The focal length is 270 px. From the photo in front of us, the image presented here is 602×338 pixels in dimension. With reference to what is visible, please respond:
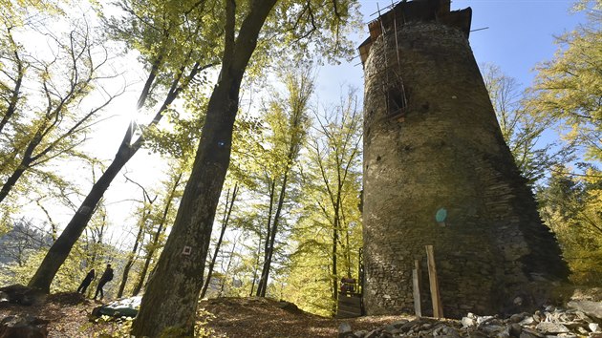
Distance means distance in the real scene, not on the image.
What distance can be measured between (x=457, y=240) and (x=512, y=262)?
1100mm

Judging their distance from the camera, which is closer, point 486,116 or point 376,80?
point 486,116

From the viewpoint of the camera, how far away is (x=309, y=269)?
43.6 ft

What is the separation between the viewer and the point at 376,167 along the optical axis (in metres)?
8.45

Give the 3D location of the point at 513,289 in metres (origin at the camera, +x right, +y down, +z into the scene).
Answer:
(4.40, 2.50, 5.57)

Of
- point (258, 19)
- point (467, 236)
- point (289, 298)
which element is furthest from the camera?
point (289, 298)

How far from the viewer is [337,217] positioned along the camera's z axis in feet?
39.7

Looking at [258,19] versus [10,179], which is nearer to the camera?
[258,19]

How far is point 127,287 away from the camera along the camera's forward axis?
24.7 meters

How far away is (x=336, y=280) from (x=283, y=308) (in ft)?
10.3

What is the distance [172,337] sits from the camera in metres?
2.05

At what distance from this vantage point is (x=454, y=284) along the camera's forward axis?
5.99 m

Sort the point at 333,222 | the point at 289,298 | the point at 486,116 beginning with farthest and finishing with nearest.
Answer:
the point at 289,298 > the point at 333,222 > the point at 486,116

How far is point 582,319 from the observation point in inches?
128

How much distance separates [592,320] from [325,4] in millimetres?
8806

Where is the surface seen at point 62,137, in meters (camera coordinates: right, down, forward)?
(-10.51, -1.37, 11.87)

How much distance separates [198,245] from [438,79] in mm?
8471

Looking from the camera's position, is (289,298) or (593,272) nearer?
(593,272)

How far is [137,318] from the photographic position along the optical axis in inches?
117

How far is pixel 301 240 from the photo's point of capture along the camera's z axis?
13.0m

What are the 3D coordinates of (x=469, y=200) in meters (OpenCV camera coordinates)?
(4.14, 0.79, 6.61)

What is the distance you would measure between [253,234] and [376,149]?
30.9ft

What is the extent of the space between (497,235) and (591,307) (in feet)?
9.34
